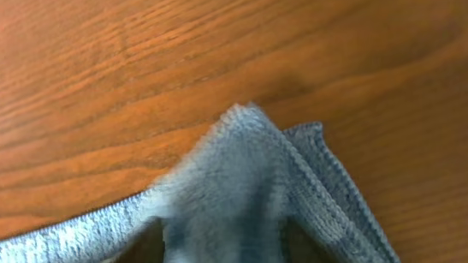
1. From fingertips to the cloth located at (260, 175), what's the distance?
roughly 4.6 cm
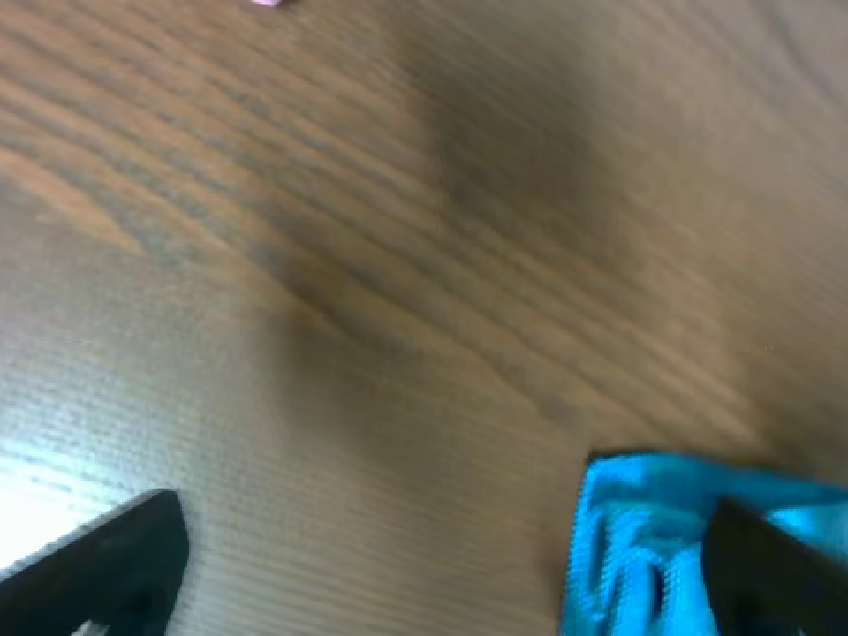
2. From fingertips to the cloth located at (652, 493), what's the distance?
roughly 18.1 cm
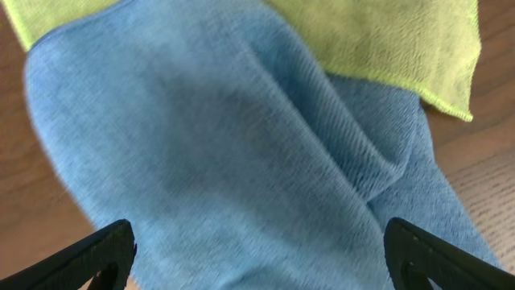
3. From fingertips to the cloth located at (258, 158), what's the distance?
roughly 3.9 cm
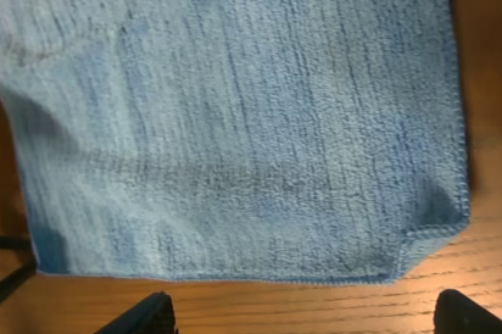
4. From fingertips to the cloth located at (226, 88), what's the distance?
roughly 13.5 cm
